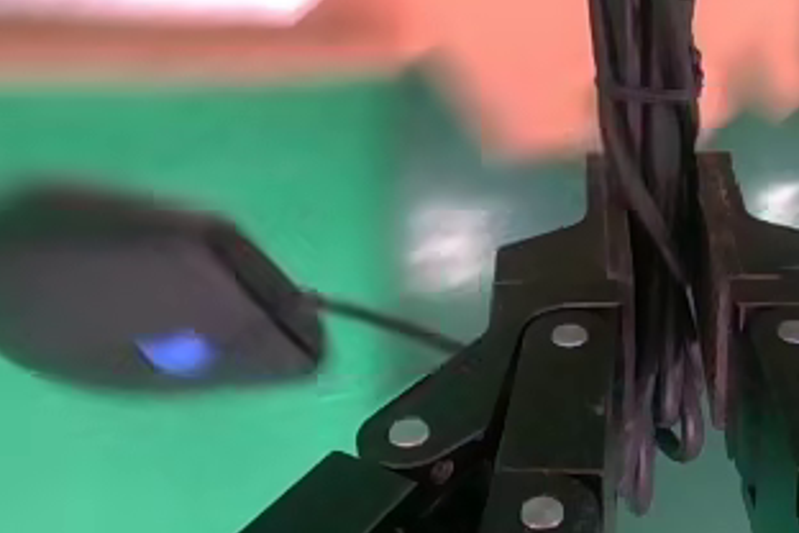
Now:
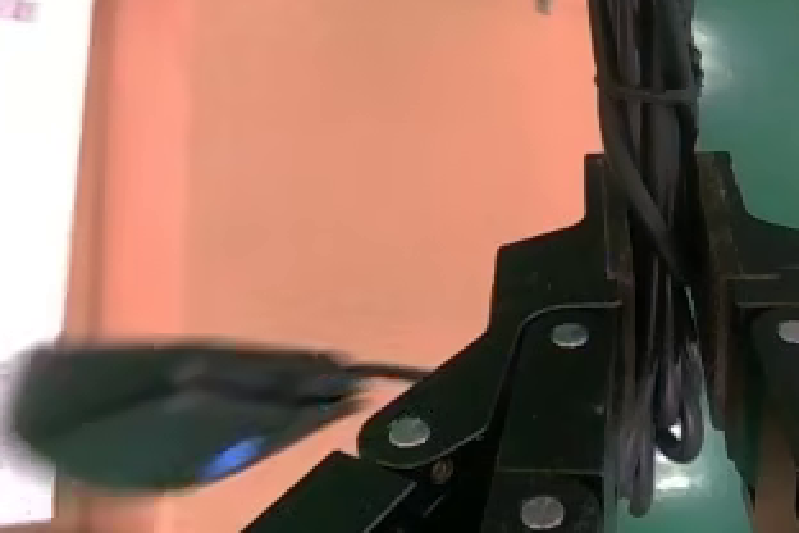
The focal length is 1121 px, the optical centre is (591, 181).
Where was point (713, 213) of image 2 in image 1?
on the gripper
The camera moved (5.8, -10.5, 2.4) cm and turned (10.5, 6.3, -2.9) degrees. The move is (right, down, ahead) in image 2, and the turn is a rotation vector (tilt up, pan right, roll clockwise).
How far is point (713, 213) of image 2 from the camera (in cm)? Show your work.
Match in image 1: it moves with the camera, so can't triangulate
Depth by eye ≈ 13.8 cm
